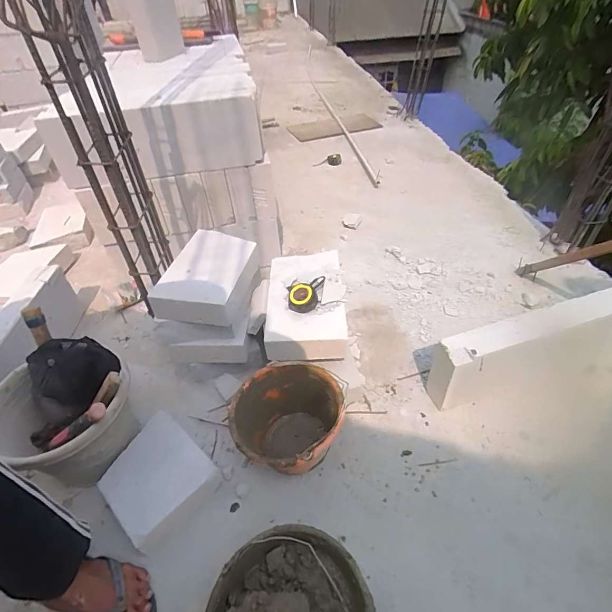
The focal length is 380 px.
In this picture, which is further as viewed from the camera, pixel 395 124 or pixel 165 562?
pixel 395 124

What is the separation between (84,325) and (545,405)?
1.397 meters

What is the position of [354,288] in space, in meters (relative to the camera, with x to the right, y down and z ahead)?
(0.171, -0.060, 1.318)

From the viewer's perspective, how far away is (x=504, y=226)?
60.78 inches

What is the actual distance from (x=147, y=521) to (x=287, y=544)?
298 mm

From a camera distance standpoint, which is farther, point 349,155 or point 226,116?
point 349,155

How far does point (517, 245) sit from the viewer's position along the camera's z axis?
143.9 cm

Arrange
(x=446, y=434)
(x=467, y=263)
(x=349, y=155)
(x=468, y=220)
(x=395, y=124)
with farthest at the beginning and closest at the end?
(x=395, y=124) > (x=349, y=155) > (x=468, y=220) > (x=467, y=263) > (x=446, y=434)

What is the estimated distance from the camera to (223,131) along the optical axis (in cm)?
107.7

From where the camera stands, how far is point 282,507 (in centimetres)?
81.4

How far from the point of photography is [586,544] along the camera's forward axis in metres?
0.711

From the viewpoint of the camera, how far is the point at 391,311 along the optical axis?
4.066 ft

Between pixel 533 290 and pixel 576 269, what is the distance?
0.215 m

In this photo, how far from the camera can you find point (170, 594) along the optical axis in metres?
0.715

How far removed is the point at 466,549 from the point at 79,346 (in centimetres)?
90.3

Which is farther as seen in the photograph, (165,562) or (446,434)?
(446,434)

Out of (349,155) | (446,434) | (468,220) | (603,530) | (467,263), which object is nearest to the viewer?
(603,530)

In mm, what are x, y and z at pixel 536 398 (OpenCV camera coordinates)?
(560, 225, 915)

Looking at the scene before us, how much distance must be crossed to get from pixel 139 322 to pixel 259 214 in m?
0.540

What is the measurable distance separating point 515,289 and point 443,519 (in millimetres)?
787

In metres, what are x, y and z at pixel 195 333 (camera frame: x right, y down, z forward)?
(-0.283, 0.070, 0.969)

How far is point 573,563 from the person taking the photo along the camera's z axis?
2.285ft

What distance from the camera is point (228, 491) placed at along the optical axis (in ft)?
2.753
